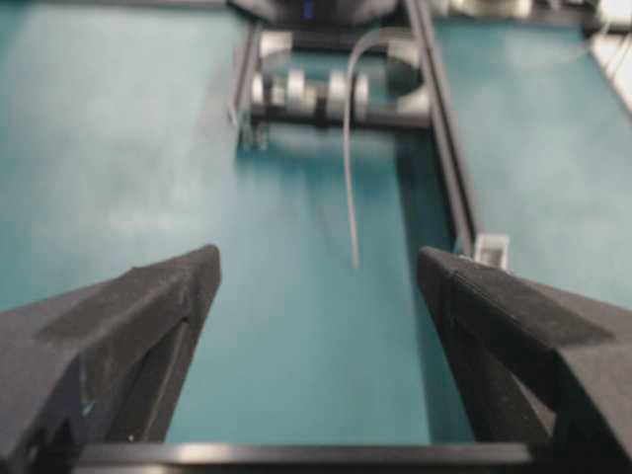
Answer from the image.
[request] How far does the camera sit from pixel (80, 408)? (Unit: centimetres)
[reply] Estimated at 8.9 centimetres.
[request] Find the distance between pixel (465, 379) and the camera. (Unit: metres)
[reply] It's 0.134 metres away.
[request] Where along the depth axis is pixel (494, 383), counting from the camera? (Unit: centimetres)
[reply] 13.2 centimetres from the camera.
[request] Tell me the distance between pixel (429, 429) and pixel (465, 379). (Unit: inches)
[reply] The distance is about 9.5 inches.
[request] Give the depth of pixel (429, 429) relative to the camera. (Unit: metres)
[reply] That's 0.358 metres.
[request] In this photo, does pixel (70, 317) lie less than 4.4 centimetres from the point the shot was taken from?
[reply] No.
